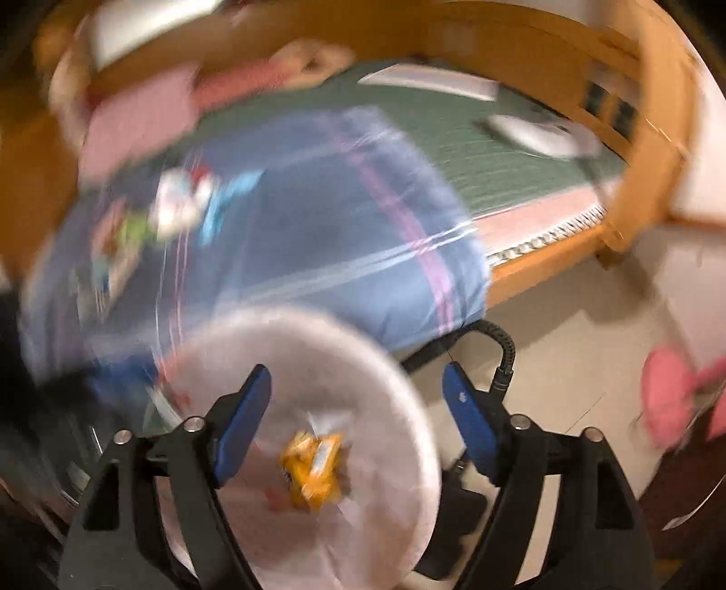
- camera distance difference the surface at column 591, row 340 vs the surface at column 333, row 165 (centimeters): 14.8
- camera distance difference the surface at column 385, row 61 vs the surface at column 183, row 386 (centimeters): 89.2
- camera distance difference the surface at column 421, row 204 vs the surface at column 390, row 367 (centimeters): 19.3
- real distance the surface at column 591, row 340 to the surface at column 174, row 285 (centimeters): 101.7
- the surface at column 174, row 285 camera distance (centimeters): 33.8
